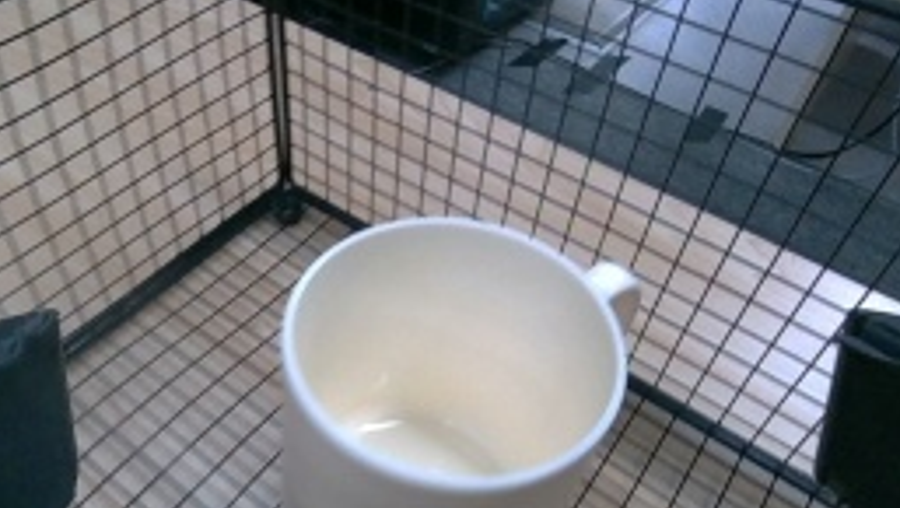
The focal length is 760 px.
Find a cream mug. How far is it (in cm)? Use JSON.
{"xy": [450, 408], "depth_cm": 25.9}
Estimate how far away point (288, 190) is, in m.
0.353
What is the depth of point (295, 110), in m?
0.410
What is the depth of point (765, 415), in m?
0.286
